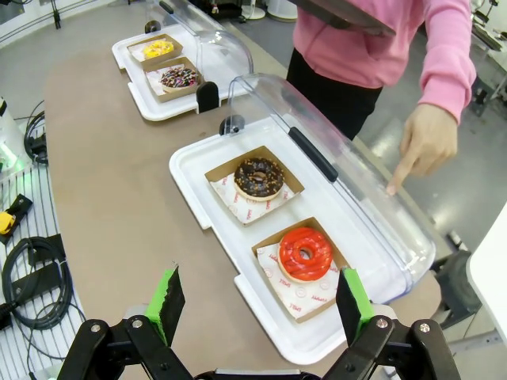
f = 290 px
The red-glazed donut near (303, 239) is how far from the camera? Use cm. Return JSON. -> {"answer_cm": 46.3}
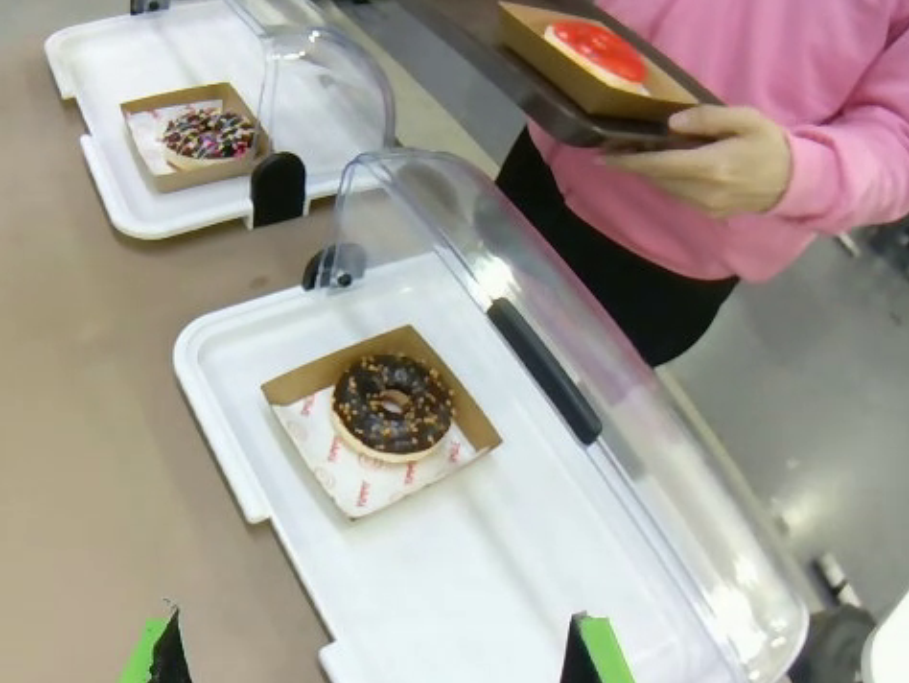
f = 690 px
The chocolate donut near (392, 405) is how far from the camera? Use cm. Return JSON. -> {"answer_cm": 52.6}
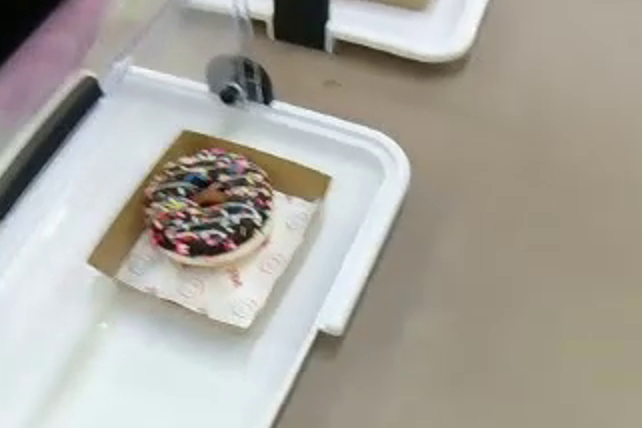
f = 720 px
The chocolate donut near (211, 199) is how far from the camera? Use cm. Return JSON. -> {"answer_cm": 51.0}
